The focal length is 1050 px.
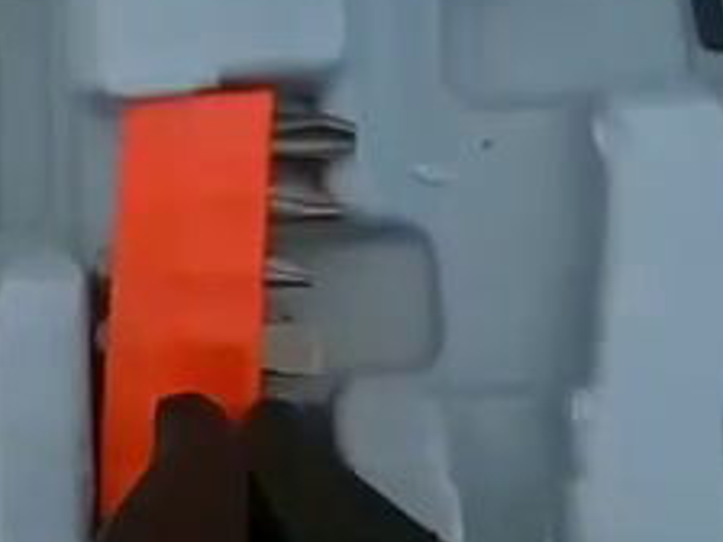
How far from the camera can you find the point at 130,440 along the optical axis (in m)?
0.109

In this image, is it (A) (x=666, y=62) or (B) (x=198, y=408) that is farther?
(A) (x=666, y=62)

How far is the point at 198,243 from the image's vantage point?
0.363 ft

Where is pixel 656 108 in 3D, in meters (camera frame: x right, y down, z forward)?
(0.031, -0.018, 0.124)

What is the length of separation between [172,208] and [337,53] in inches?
0.99

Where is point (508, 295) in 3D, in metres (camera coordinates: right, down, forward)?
(0.015, 0.003, 0.120)

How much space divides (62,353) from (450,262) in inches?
1.73

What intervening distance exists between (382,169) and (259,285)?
2.2 cm

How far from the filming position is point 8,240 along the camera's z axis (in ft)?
0.405

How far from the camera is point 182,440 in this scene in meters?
0.094

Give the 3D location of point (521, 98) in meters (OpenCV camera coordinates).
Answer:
(0.017, -0.020, 0.126)

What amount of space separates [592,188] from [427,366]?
2.7 centimetres

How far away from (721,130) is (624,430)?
35mm

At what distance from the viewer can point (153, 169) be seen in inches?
4.43

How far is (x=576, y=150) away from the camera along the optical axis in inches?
4.91

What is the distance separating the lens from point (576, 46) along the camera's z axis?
0.419 ft

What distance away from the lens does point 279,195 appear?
0.386ft

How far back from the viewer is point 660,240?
120 mm
